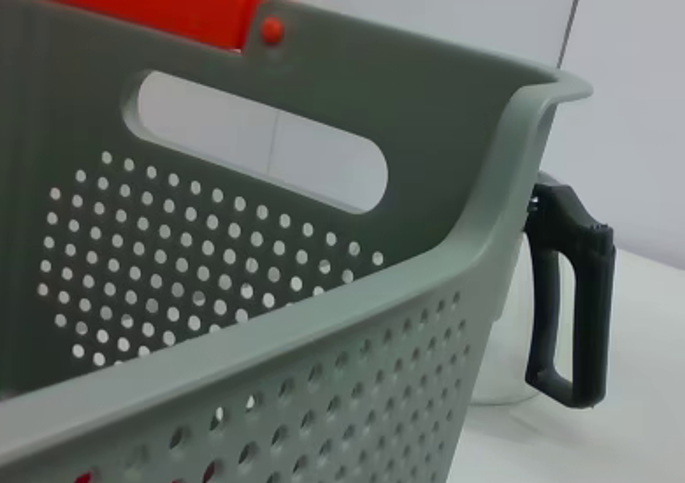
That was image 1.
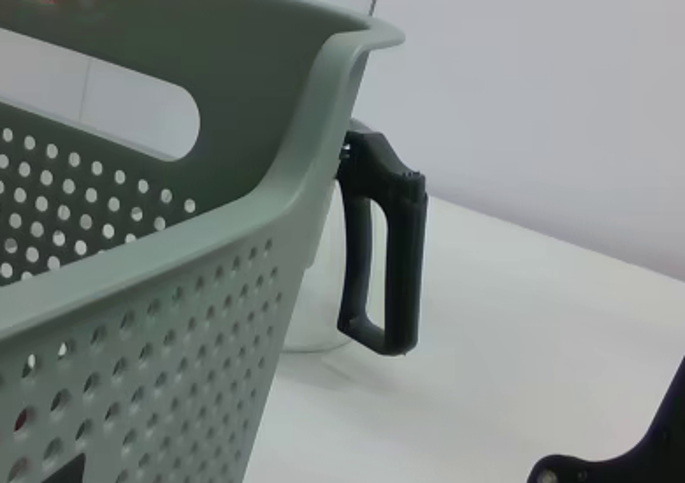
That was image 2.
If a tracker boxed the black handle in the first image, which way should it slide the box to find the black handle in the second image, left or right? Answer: Left.
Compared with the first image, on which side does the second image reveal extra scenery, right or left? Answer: Right.
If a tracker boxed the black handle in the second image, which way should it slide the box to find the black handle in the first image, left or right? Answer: Right.
